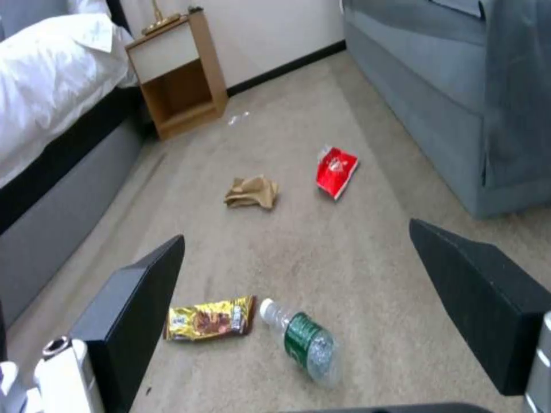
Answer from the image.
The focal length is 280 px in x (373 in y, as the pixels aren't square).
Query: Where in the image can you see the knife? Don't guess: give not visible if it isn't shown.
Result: not visible
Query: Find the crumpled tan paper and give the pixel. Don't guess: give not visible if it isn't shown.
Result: (252, 193)
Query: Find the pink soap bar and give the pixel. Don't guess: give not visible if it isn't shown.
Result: not visible
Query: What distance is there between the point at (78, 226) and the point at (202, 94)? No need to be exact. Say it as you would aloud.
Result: One hundred six centimetres
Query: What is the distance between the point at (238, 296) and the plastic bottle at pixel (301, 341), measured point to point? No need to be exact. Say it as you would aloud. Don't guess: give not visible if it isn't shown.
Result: Twenty-four centimetres
